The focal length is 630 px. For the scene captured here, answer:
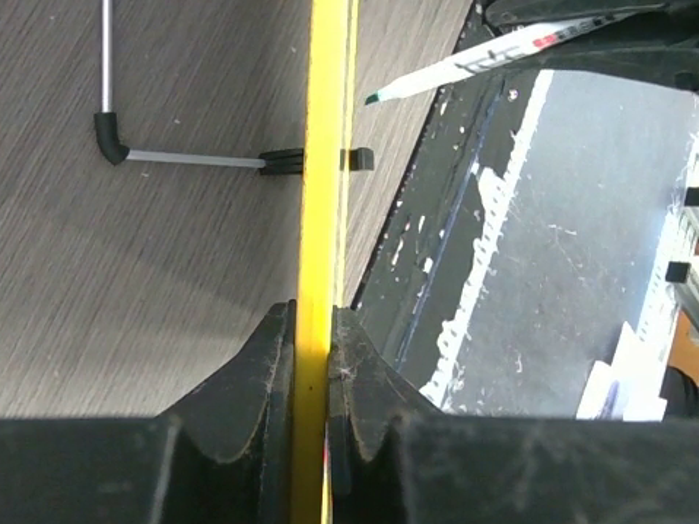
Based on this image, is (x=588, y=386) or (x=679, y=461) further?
(x=588, y=386)

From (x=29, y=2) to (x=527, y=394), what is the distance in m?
0.524

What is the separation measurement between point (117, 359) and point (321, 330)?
0.787 feet

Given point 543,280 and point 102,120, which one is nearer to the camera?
point 102,120

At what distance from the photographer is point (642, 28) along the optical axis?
0.221 metres

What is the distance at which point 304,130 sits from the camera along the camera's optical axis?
39.4cm

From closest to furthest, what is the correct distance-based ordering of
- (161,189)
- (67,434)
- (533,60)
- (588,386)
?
(67,434) → (533,60) → (161,189) → (588,386)

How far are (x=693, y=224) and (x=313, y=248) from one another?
3.024ft

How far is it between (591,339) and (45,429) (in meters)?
0.730

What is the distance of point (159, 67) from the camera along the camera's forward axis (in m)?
0.321

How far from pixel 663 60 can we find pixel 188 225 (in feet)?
0.776

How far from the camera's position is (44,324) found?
0.291 m

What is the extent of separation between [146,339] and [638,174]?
0.639m

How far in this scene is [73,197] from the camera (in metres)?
0.295

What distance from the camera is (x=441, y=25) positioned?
48.3cm

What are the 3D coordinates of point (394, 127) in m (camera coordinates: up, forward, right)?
(0.097, 0.455, 0.032)

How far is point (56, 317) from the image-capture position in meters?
0.295

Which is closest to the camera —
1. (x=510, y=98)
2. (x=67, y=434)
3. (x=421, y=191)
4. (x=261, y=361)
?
(x=67, y=434)

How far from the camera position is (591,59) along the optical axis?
9.12 inches

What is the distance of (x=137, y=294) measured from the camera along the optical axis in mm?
324

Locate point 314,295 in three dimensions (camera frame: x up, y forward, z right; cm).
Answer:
(-0.6, 11.0, -0.6)

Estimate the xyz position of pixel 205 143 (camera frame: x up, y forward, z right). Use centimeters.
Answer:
(6.6, 34.4, -8.0)

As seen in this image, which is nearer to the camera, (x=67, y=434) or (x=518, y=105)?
(x=67, y=434)
